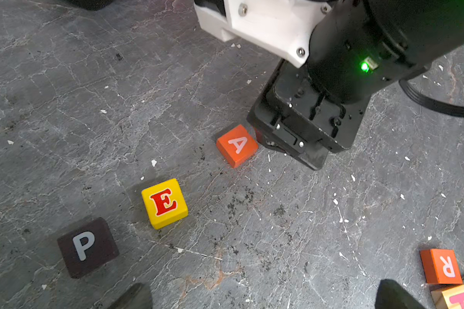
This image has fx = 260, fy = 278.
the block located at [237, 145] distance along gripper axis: 169 mm
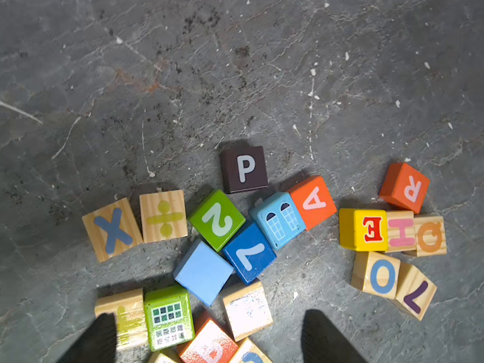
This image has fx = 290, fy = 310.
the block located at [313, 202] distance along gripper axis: 121 mm
